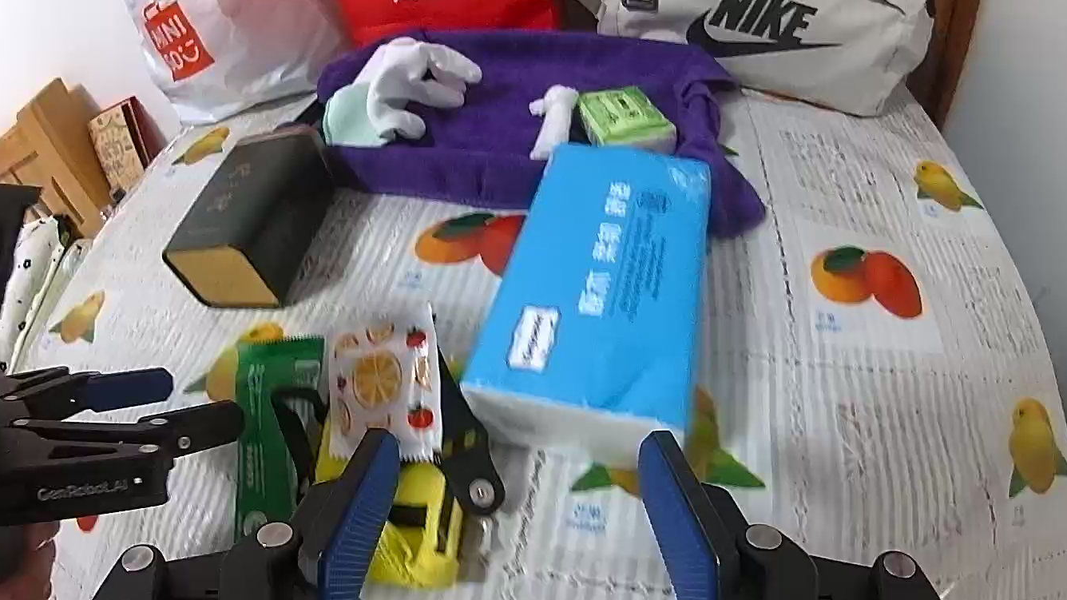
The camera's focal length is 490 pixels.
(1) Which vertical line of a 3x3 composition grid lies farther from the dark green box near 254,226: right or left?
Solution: Right
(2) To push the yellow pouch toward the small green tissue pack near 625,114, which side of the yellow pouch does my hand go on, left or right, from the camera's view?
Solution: Left
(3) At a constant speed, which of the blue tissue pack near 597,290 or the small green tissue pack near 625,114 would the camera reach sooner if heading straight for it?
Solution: The blue tissue pack
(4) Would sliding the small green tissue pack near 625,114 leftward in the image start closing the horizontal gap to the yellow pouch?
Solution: Yes
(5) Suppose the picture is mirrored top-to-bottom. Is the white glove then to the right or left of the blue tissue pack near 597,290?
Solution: Left
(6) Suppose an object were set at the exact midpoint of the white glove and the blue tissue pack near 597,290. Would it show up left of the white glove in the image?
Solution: No
